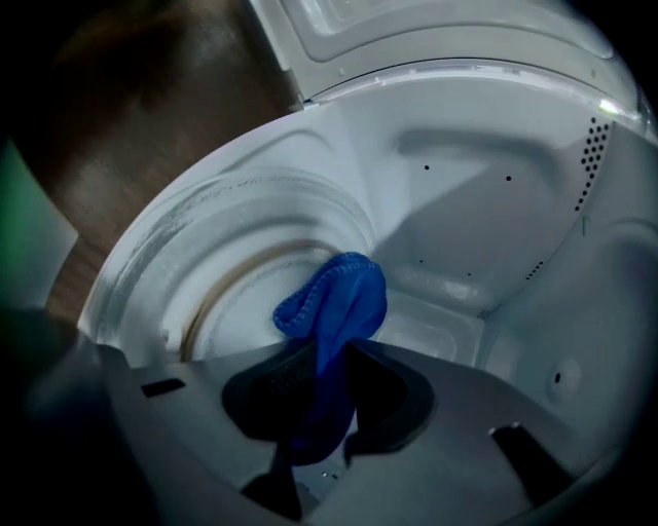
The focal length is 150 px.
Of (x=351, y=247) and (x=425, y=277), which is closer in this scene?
(x=351, y=247)

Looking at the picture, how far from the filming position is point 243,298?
0.245 ft

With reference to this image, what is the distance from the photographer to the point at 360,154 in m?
0.11

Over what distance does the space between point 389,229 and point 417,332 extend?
0.578ft

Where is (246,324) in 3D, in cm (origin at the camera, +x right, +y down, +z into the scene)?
(-4.8, 3.5, 7.8)

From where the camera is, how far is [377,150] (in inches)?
4.10

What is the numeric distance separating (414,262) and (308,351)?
7.11 inches

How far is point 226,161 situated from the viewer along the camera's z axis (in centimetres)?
4.9

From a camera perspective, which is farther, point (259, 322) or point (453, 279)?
point (453, 279)

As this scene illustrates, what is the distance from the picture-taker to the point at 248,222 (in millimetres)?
64

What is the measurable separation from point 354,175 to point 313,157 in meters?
0.04

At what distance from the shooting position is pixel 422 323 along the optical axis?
225mm

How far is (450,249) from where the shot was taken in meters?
0.15

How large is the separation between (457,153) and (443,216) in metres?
0.06

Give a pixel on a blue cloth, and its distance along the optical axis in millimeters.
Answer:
(339,304), 101 millimeters

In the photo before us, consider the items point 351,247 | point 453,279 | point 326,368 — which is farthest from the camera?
point 453,279

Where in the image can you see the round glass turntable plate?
(236, 256)

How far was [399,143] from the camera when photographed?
0.307ft

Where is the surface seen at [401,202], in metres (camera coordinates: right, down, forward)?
(0.070, -0.060, 0.142)
